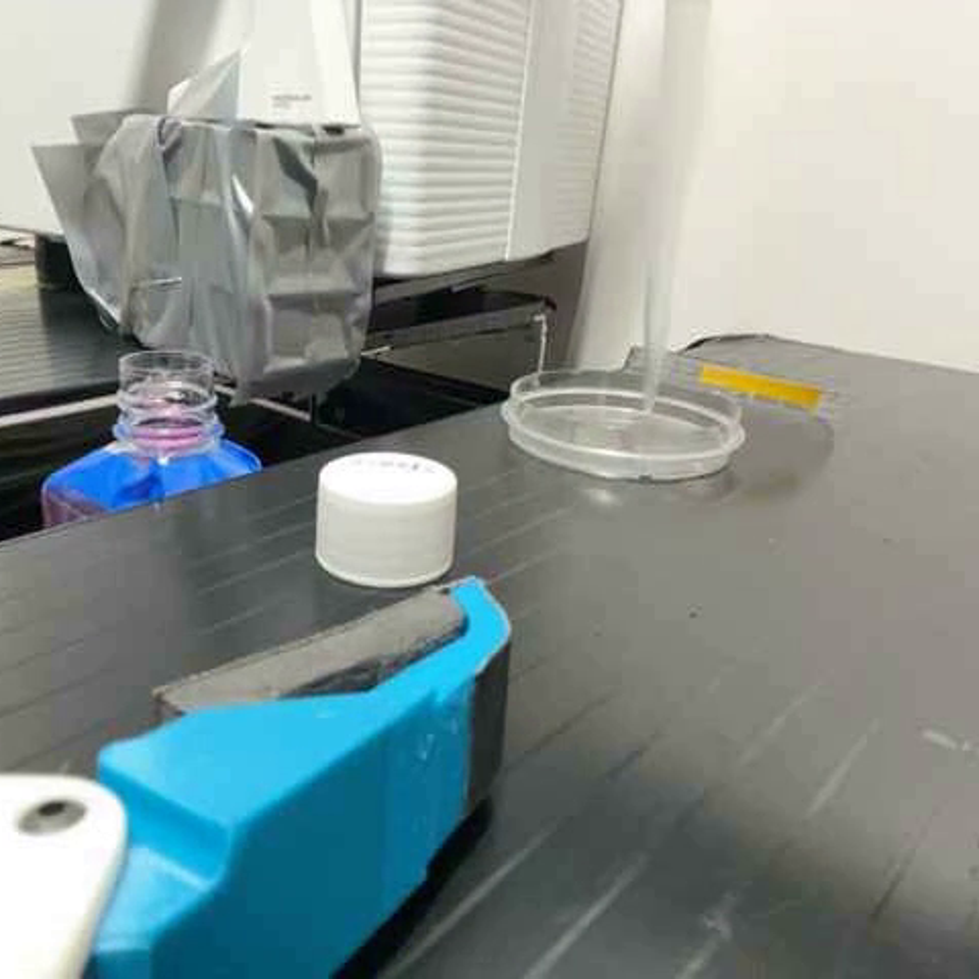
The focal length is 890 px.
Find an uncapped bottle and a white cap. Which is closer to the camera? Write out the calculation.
Uncapped bottle: at (158, 451), depth ≈ 31.5 cm
White cap: at (386, 519), depth ≈ 23.4 cm
Comparison: 23.4 < 31.5
Closer to the camera: white cap
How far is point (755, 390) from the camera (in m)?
0.439
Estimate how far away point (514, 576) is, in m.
0.249
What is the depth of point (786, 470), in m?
0.348
